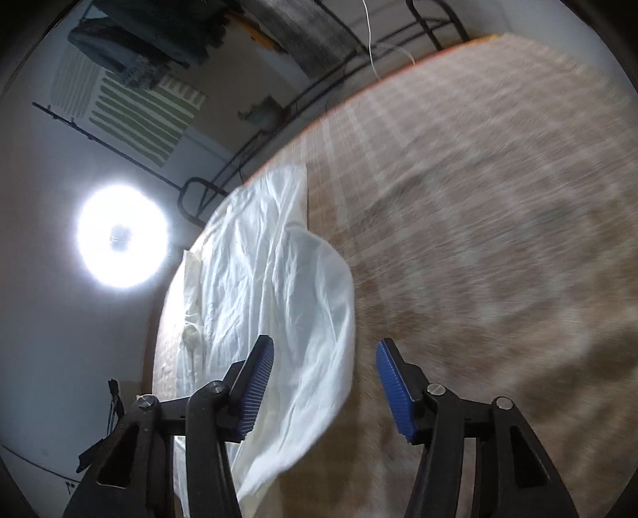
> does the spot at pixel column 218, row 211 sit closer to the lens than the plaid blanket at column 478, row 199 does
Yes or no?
no
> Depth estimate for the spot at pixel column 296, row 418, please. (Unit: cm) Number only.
16.9
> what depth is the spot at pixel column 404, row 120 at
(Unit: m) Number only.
0.225
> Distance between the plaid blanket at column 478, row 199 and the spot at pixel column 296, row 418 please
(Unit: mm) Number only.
211
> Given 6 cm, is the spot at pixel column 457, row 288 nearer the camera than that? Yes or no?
no
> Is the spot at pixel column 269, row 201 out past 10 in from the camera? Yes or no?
yes
